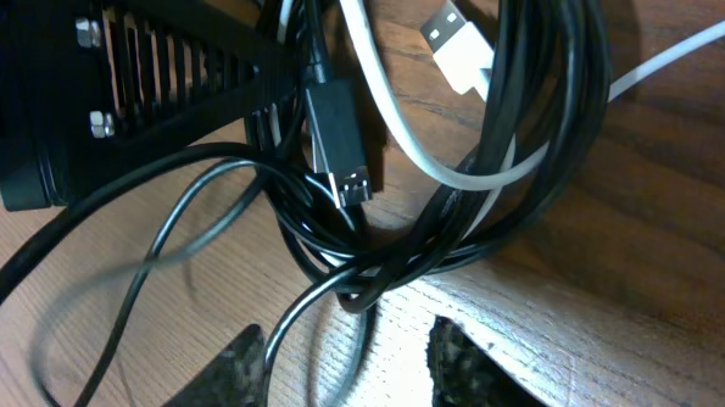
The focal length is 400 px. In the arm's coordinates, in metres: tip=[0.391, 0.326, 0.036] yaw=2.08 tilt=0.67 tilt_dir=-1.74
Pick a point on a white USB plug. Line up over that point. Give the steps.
White USB plug: at (458, 44)
Where the gripper would land: (404, 320)
Offset right in the picture ≈ 0.020 m
Offset up in the picture ≈ 0.083 m
Picture right, in the arm's axes = (cos(yaw), sin(yaw)) = (cos(2.08), sin(2.08)) = (-0.487, 0.873)
Picture up, in the arm's axes = (-sin(yaw), cos(yaw)) = (-0.873, -0.487)
Move = offset right × picture right + offset up × picture up = 0.020 × (-0.487, 0.873) + 0.083 × (-0.873, -0.487) = (-0.082, -0.023) m
New position = tip + move = (0.391, 0.326) + (-0.082, -0.023) = (0.309, 0.303) m
Distance to move = √((-0.082)² + (-0.023)²) = 0.085 m
Lined up before the move (within 0.02 m)? 0.085 ≥ 0.02, so no
